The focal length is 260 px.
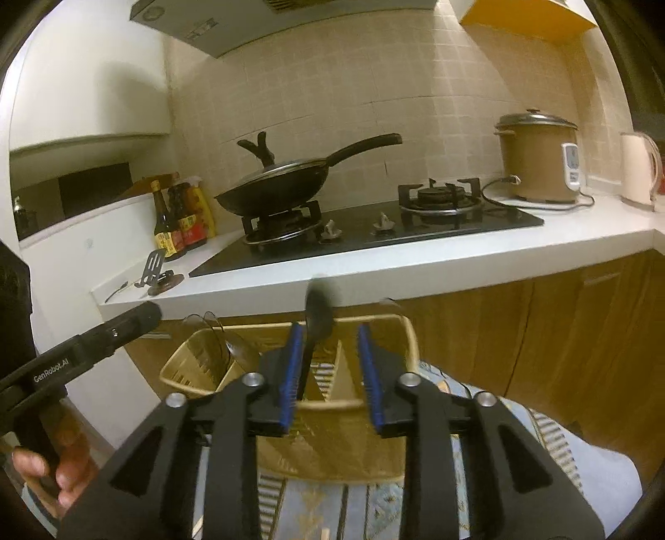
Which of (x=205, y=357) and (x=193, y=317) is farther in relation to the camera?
(x=193, y=317)

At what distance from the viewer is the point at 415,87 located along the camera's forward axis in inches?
26.81

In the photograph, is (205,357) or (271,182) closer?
(205,357)

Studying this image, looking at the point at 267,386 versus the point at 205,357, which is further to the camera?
the point at 205,357

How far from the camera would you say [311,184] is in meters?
0.561

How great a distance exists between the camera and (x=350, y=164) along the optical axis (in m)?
0.830

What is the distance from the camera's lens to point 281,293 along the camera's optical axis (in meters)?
0.369

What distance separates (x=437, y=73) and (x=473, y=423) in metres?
0.997

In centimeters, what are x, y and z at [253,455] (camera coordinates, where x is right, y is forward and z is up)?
(-2.1, 5.3, -4.9)

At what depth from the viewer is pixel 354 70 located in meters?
0.685

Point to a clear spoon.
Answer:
(215, 337)

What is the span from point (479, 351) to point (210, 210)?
102.3 centimetres

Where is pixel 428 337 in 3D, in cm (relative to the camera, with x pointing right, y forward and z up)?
(15.5, 38.3, -10.6)

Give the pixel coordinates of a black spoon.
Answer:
(317, 316)

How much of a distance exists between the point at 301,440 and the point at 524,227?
0.462 meters

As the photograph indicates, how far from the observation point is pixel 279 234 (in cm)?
59.9

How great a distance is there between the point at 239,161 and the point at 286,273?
0.699 m

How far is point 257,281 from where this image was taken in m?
0.382

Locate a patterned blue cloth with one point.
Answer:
(365, 511)

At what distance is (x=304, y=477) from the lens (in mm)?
185

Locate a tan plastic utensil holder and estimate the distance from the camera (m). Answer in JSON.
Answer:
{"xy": [290, 440], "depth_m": 0.147}
